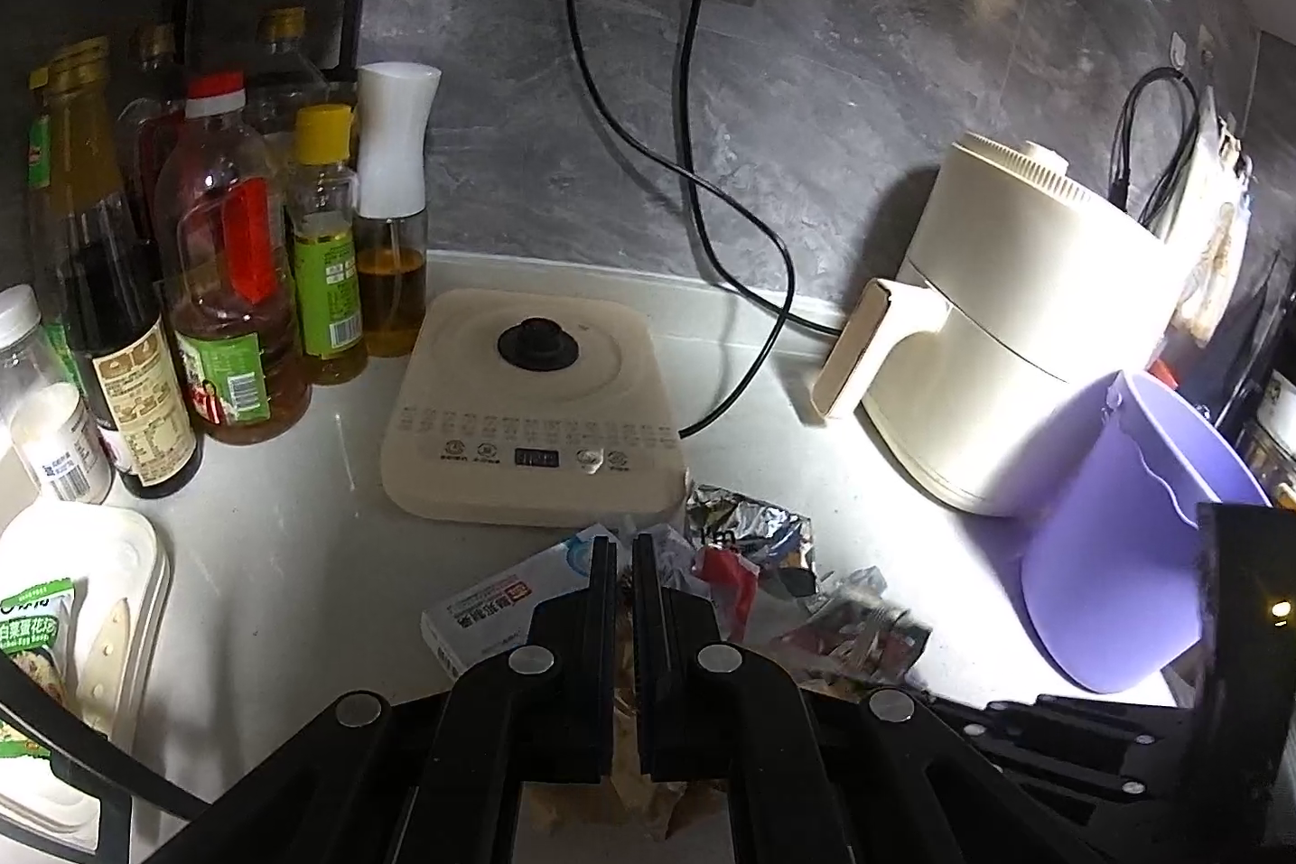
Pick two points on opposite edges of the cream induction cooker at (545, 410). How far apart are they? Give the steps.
Real size ~ 17.1 cm
Edges: (398, 399), (673, 420)
Size in pixels = sqrt((673 - 398)**2 + (420 - 399)**2) = 276 px
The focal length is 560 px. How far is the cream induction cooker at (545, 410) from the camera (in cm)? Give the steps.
Distance = focal length * real size / size in pixels = 560 * 17.1 / 276 = 34.7 cm
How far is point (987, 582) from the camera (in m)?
0.319
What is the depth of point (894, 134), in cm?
39.8
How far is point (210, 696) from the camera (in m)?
0.175
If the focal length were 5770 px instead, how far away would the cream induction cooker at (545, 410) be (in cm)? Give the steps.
Distance = focal length * real size / size in pixels = 5770 * 17.1 / 276 = 357.5 cm
